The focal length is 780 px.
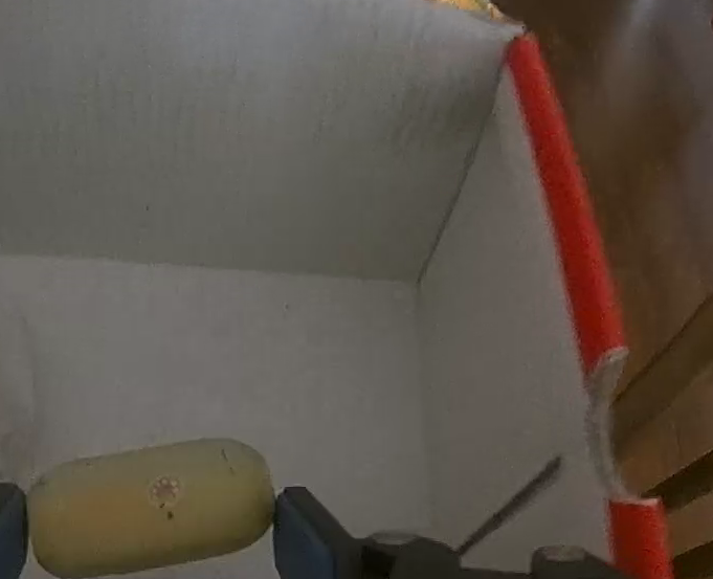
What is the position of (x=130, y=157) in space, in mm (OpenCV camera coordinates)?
(-63, -38, 212)

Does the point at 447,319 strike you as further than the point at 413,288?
No

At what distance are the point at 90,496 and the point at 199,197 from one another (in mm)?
116

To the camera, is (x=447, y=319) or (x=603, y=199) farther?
(x=603, y=199)

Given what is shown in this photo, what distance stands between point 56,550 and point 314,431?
109mm

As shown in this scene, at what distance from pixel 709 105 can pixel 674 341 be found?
5.145 feet

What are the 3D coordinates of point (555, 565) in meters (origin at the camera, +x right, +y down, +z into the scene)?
(0.028, 0.035, 0.096)

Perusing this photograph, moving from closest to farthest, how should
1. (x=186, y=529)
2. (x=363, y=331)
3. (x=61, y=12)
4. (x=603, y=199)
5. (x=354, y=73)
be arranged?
(x=186, y=529) → (x=61, y=12) → (x=354, y=73) → (x=363, y=331) → (x=603, y=199)

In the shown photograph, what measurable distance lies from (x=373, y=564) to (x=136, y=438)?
12.7 centimetres

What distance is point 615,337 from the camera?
0.135 meters

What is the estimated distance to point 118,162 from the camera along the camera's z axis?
214mm

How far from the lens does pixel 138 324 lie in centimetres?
23.4

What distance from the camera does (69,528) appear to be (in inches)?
5.01

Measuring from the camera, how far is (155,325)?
0.236 meters

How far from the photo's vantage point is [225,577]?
0.197 meters

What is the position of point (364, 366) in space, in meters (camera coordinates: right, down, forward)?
(0.003, 0.024, 0.243)

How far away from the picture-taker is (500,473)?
6.89 inches

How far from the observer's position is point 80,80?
0.190 metres

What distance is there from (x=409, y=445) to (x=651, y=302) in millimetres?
1227

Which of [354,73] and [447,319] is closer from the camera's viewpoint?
[354,73]

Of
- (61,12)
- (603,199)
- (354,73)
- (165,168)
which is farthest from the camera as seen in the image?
(603,199)

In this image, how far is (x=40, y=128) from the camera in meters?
0.200

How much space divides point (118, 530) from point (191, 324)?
0.114 metres
